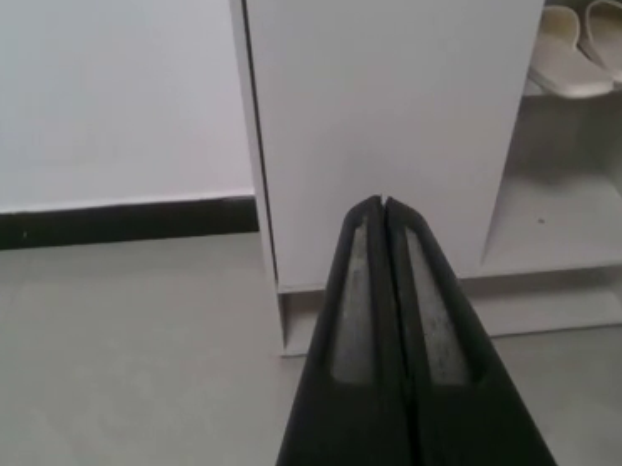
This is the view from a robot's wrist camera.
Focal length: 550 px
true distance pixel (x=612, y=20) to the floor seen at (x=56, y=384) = 82.7cm
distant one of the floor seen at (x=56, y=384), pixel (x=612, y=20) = The floor seen at (x=56, y=384)
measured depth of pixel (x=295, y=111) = 48.4cm
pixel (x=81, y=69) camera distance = 73.6cm
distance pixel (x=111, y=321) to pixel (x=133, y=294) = 5.3cm
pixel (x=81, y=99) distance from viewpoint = 76.3cm
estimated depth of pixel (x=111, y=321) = 81.1cm
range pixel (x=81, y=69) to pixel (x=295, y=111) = 39.6cm
